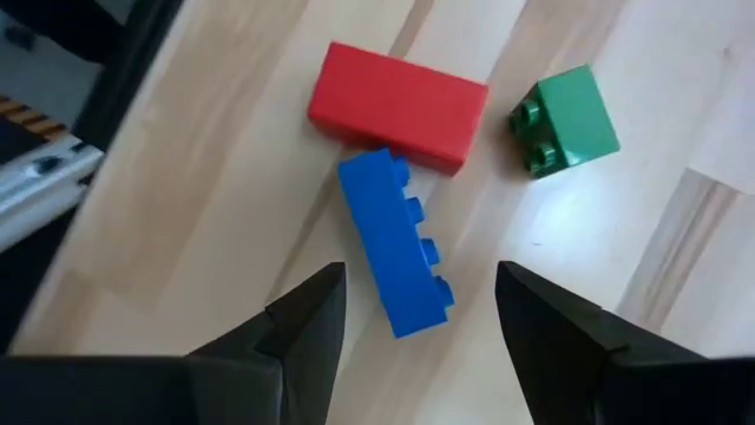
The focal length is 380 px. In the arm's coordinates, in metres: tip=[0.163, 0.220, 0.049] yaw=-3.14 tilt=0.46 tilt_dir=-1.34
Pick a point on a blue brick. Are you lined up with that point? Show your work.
Blue brick: at (373, 175)
Where the gripper would land: (420, 274)
Gap right in the image ≈ -0.016 m
Gap up in the image ≈ 0.034 m
Image right, in the arm's axes = (cos(yaw), sin(yaw)) = (cos(-3.14), sin(-3.14)) = (-1.000, -0.002)
Image up, in the arm's axes = (-sin(yaw), cos(yaw)) = (0.002, -1.000)
Move = gap right × image right + gap up × image up = -0.016 × (-1.000, -0.002) + 0.034 × (0.002, -1.000) = (0.016, -0.034) m
New position = tip + move = (0.163, 0.220) + (0.016, -0.034) = (0.179, 0.186) m
Length of the move = √(0.016² + (-0.034)²) = 0.038 m
Lined up (within 0.02 m)? 0.038 ≥ 0.02, so no
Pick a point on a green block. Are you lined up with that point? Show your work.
Green block: at (559, 122)
Where the gripper would land: (420, 274)
Gap right in the image ≈ 0.049 m
Gap up in the image ≈ 0.052 m
Image right, in the arm's axes = (cos(yaw), sin(yaw)) = (cos(-3.14), sin(-3.14)) = (-1.000, -0.002)
Image up, in the arm's axes = (-sin(yaw), cos(yaw)) = (0.002, -1.000)
Move = gap right × image right + gap up × image up = 0.049 × (-1.000, -0.002) + 0.052 × (0.002, -1.000) = (-0.049, -0.052) m
New position = tip + move = (0.163, 0.220) + (-0.049, -0.052) = (0.114, 0.168) m
Length of the move = √((-0.049)² + (-0.052)²) = 0.071 m
Lined up (within 0.02 m)? 0.071 ≥ 0.02, so no
